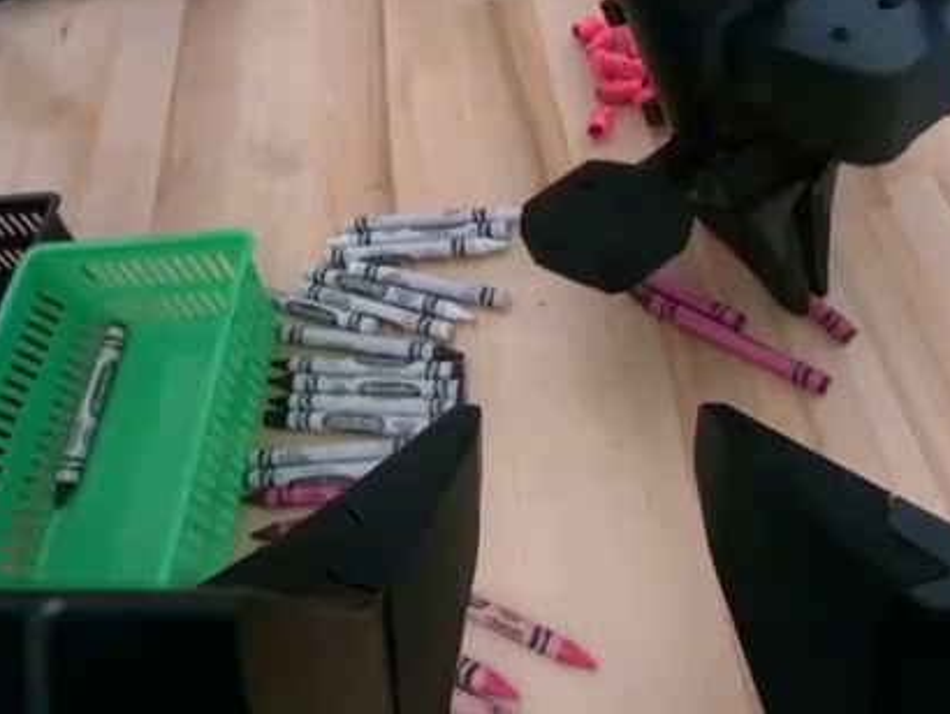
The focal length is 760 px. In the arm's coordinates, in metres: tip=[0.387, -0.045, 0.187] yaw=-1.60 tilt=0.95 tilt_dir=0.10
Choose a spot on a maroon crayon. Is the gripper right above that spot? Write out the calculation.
Maroon crayon: pixel (826, 318)
Spot straight below the gripper: (645, 642)
Offset right in the image: about 0.084 m
Offset up in the image: about 0.122 m
Image right, in the arm's axes = (cos(yaw), sin(yaw)) = (cos(-1.60), sin(-1.60)) = (-0.029, -1.000)
Image up, in the arm's axes = (-sin(yaw), cos(yaw)) = (1.000, -0.029)
Move = offset right * image right + offset up * image up = 0.084 * (-0.029, -1.000) + 0.122 * (1.000, -0.029) = (0.120, -0.088) m
Target = tip + move = (0.387, -0.045) + (0.120, -0.088) = (0.507, -0.133) m
Length of the move = sqrt(0.120^2 + (-0.088)^2) = 0.149 m
Lined up (within 0.02 m)? 0.149 >= 0.02, so no
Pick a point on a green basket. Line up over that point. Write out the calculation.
Green basket: pixel (142, 529)
Spot straight below the gripper: (645, 642)
Offset right in the image: about -0.207 m
Offset up in the image: about 0.047 m
Image right, in the arm's axes = (cos(yaw), sin(yaw)) = (cos(-1.60), sin(-1.60)) = (-0.029, -1.000)
Image up, in the arm's axes = (-sin(yaw), cos(yaw)) = (1.000, -0.029)
Move = offset right * image right + offset up * image up = -0.207 * (-0.029, -1.000) + 0.047 * (1.000, -0.029) = (0.053, 0.206) m
Target = tip + move = (0.387, -0.045) + (0.053, 0.206) = (0.440, 0.161) m
Length of the move = sqrt(0.053^2 + 0.206^2) = 0.213 m
Lined up before the move (within 0.02 m)? 0.213 >= 0.02, so no
